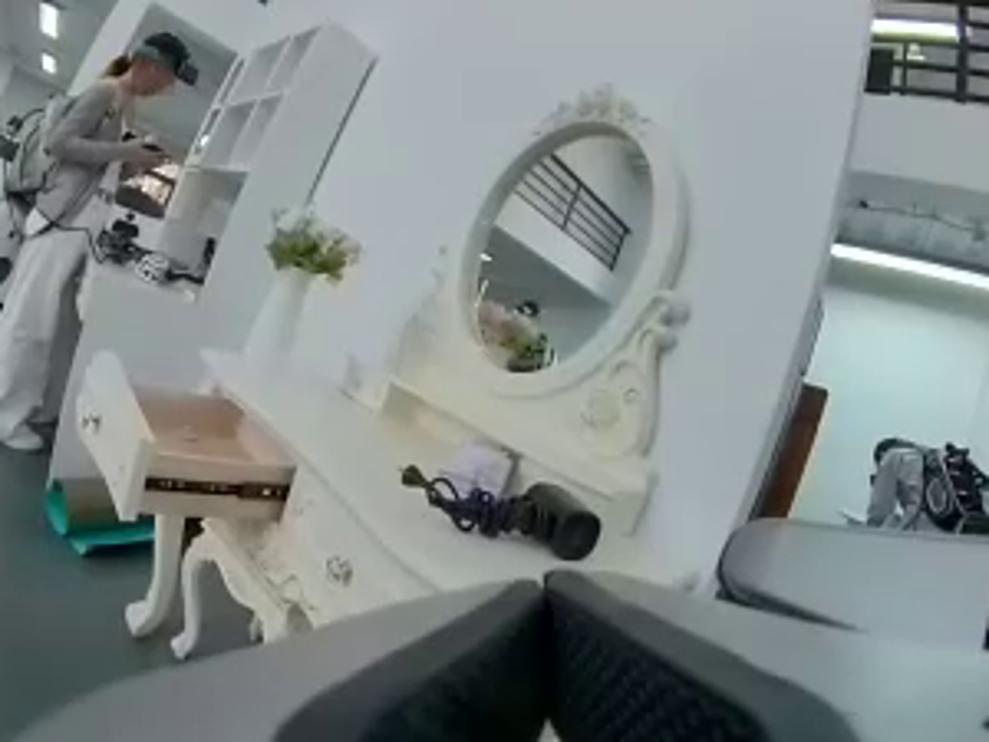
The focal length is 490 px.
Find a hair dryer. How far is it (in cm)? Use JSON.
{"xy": [548, 525], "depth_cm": 60.5}
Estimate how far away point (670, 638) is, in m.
0.079
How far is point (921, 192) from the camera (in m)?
2.049
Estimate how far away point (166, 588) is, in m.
0.923
